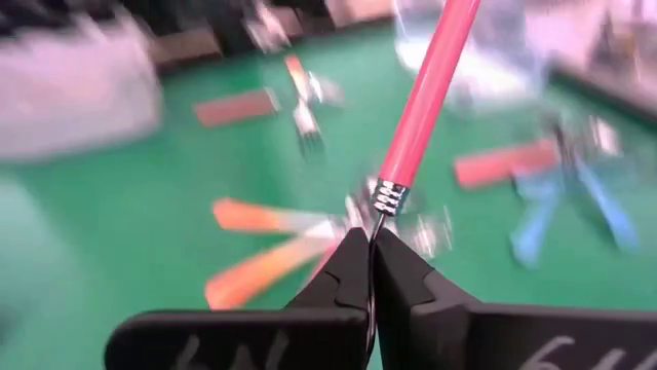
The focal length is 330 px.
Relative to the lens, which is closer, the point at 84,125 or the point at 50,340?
the point at 50,340

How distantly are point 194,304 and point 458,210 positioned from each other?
23.3 centimetres

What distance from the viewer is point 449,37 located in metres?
0.099

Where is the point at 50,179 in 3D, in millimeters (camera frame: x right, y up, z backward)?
(-314, 8, -368)

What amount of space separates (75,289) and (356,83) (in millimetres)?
399

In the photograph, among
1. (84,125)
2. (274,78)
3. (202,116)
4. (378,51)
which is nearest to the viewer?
(84,125)

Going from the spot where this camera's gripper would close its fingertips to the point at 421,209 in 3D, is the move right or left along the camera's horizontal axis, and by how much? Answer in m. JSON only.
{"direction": "right", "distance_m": 0.070}

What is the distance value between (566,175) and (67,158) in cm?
54.8

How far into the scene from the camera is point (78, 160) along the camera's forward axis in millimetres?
389

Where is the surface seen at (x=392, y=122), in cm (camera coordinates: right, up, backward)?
(7.3, 7.7, -40.6)

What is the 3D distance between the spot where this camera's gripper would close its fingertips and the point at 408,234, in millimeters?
185

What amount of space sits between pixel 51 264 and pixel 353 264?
0.324 metres

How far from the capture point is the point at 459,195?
314 mm

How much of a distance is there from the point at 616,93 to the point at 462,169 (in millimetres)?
232

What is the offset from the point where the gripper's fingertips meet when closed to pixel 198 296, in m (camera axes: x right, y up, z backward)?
(-0.113, -0.066, -0.146)

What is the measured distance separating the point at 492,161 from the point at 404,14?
26.6 cm

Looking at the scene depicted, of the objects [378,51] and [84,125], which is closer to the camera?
[84,125]

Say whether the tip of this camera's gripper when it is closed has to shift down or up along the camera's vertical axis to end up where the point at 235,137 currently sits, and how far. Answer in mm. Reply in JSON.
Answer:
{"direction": "up", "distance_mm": 78}

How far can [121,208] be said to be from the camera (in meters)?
0.328

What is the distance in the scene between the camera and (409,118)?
10.0 centimetres

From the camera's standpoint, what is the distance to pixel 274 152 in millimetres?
377

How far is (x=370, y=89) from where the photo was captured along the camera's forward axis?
468mm

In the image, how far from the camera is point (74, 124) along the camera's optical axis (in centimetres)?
37.1

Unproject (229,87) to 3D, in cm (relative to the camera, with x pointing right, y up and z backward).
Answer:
(-15.3, 14.7, -49.7)

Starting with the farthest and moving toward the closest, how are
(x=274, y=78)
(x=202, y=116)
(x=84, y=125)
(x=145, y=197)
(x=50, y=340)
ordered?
(x=274, y=78), (x=202, y=116), (x=84, y=125), (x=145, y=197), (x=50, y=340)

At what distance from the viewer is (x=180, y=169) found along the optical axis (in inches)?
14.41

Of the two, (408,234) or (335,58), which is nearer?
(408,234)
